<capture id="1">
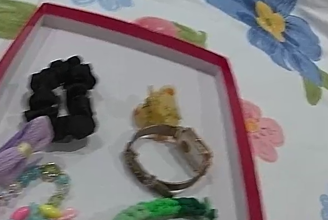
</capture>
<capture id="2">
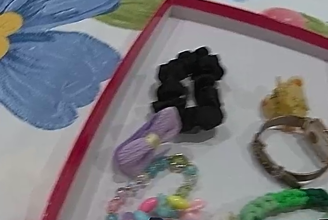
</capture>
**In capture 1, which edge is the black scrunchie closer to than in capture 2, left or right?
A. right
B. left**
B

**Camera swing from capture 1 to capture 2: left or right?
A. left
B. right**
A

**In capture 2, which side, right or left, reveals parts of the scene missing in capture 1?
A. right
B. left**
B

